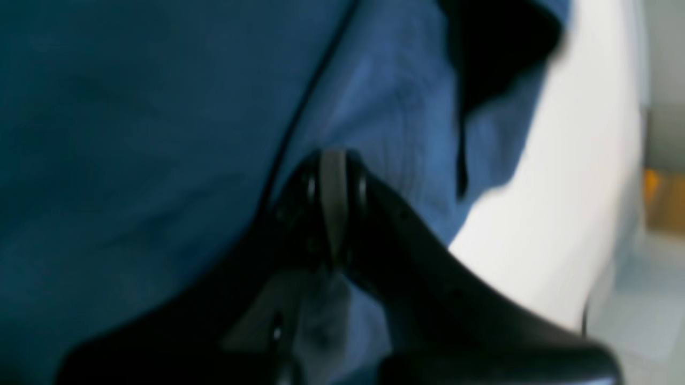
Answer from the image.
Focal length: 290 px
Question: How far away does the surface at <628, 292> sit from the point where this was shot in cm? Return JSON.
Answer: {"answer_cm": 45}

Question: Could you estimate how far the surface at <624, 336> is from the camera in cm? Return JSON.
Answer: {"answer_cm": 40}

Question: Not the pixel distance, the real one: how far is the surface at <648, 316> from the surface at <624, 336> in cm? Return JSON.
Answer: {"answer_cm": 6}

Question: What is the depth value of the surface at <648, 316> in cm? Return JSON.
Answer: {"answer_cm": 42}

